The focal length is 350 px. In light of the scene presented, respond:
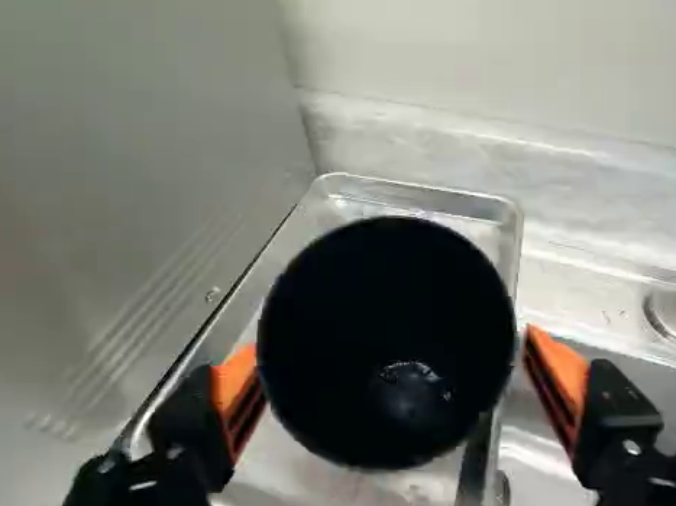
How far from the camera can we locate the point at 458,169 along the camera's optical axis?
349mm

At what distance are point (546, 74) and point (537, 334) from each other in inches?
9.53

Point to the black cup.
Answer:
(388, 337)

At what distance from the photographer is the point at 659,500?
86 millimetres

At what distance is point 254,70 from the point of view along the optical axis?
0.28 meters

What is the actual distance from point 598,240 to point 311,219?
30.7 centimetres

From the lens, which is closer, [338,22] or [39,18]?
[39,18]

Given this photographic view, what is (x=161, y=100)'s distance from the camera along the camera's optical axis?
0.740ft

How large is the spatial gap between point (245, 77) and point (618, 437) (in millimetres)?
306

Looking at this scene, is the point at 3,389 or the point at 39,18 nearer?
the point at 39,18

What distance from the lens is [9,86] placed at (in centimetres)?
16.5

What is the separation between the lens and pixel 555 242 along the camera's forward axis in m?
0.33

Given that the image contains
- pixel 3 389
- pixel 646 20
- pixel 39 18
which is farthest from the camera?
pixel 646 20

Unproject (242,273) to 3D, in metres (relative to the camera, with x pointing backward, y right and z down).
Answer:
(-0.333, -0.084, 0.020)

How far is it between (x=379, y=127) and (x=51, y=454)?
0.35m

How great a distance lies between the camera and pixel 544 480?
1.168 ft

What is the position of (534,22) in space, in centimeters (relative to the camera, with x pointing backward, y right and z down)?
(-25.4, 15.4, -18.3)

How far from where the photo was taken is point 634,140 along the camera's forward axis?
0.892 feet
